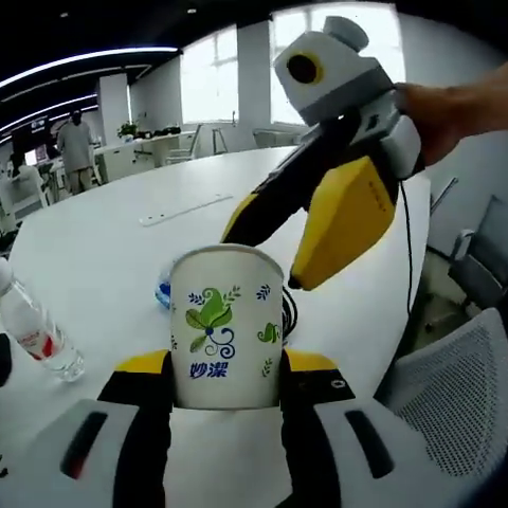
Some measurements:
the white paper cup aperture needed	5.4 centimeters
